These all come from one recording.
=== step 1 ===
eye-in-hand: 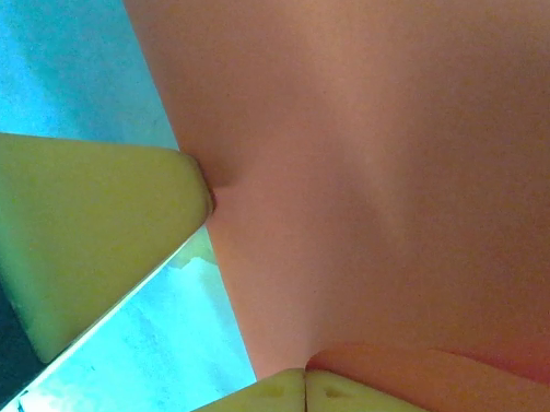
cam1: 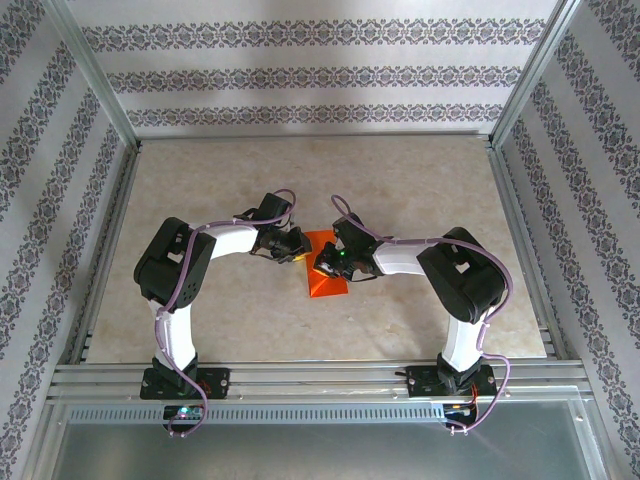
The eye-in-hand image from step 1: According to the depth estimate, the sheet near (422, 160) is 5.9 centimetres from the camera.
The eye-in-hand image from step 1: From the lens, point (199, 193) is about 8.5 centimetres away.
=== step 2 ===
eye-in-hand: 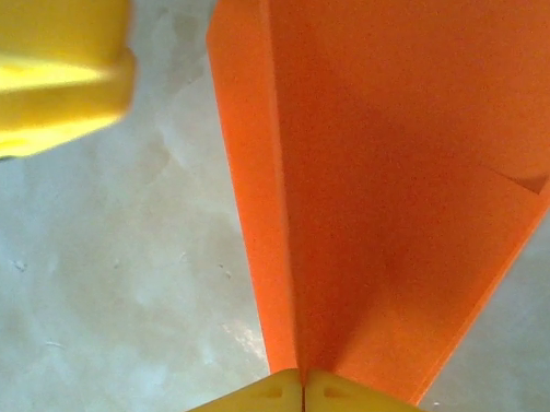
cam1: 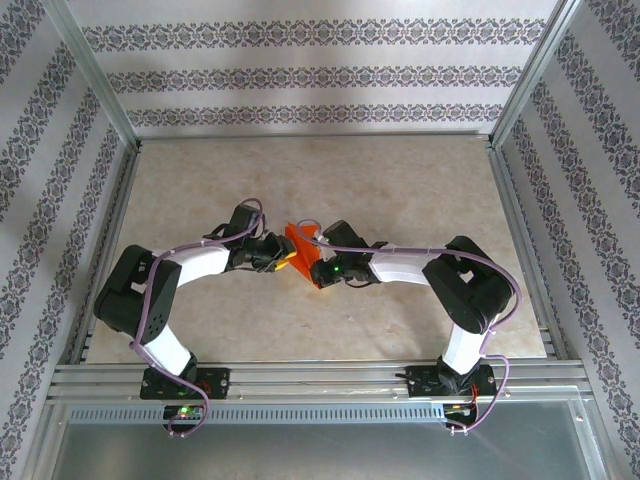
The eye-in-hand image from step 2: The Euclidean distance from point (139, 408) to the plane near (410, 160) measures 10.4 centimetres.
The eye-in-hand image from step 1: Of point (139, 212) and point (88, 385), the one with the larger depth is point (88, 385).
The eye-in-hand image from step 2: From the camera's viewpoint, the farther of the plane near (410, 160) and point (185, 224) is point (185, 224).
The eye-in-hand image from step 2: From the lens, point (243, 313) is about 11.1 centimetres away.
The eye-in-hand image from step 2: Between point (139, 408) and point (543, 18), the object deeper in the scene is point (139, 408).
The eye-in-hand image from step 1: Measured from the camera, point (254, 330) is 10.3 centimetres away.
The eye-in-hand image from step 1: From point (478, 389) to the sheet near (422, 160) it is 3.7 centimetres.
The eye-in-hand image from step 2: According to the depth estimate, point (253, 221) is 11.1 centimetres from the camera.
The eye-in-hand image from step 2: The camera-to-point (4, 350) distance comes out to 16.0 centimetres.
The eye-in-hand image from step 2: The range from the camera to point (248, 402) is 7.3 centimetres.
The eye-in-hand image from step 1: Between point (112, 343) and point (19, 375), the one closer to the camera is point (19, 375).
